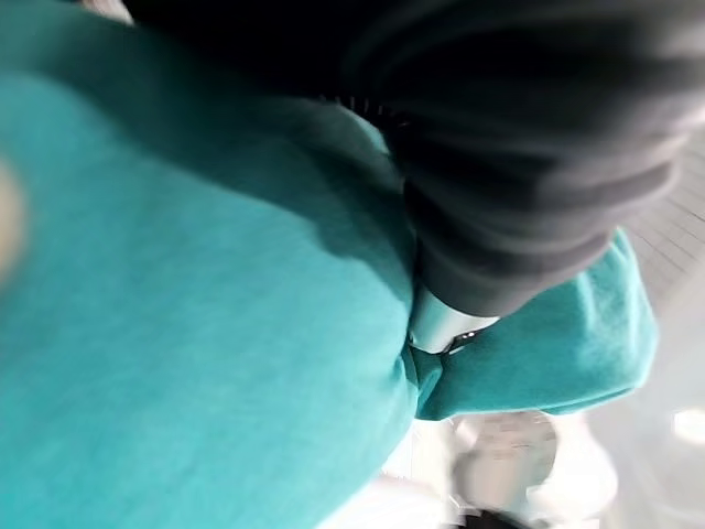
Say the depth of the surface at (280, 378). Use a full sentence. The estimated depth of the surface at (280, 378) from the camera is 85 mm.
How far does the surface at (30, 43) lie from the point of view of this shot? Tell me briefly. The surface at (30, 43) sits 68 mm from the camera.
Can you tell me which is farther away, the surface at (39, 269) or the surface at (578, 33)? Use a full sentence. Of the surface at (39, 269) and the surface at (578, 33), the camera is farther from the surface at (39, 269).
